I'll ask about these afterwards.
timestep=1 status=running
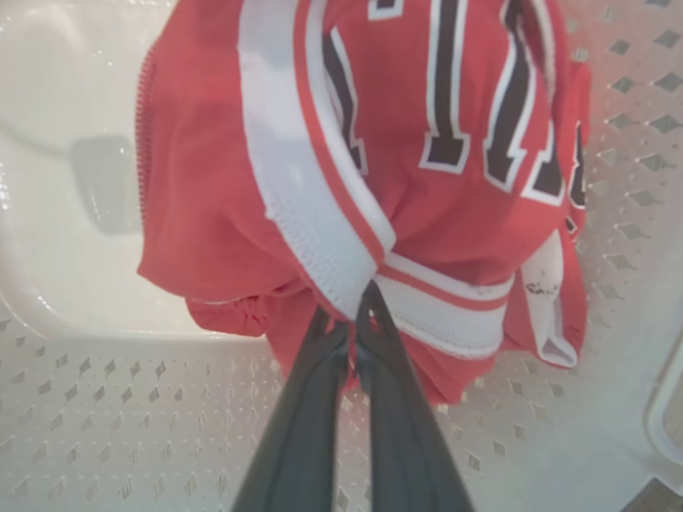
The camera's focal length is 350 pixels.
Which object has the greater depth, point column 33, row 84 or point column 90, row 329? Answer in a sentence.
Seen from the camera, of point column 33, row 84 and point column 90, row 329 the further one is point column 90, row 329.
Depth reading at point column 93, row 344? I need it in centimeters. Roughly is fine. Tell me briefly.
The depth of point column 93, row 344 is 21 centimetres.
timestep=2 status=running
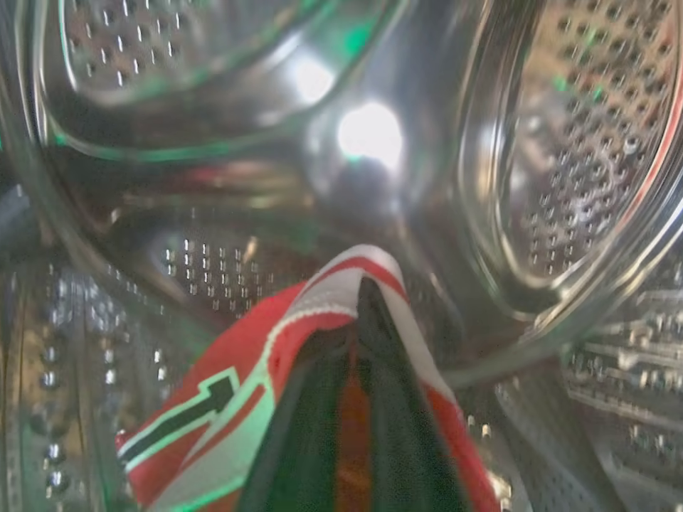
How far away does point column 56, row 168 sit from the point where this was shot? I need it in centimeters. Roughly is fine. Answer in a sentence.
The estimated depth of point column 56, row 168 from the camera is 22 centimetres.
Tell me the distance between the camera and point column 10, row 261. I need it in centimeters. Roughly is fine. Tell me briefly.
The depth of point column 10, row 261 is 20 centimetres.
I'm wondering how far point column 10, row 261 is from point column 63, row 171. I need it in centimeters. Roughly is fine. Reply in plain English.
Straight-line distance, point column 63, row 171 to point column 10, row 261: 6 centimetres.
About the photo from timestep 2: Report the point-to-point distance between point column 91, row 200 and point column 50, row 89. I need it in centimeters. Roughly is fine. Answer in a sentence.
Taking depth into account, point column 91, row 200 and point column 50, row 89 are 7 centimetres apart.
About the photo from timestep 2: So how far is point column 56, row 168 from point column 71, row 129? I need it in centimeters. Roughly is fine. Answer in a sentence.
A straight line from point column 56, row 168 to point column 71, row 129 would be 3 centimetres long.
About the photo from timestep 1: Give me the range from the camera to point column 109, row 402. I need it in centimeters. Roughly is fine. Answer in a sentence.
From the lens, point column 109, row 402 is about 19 centimetres away.
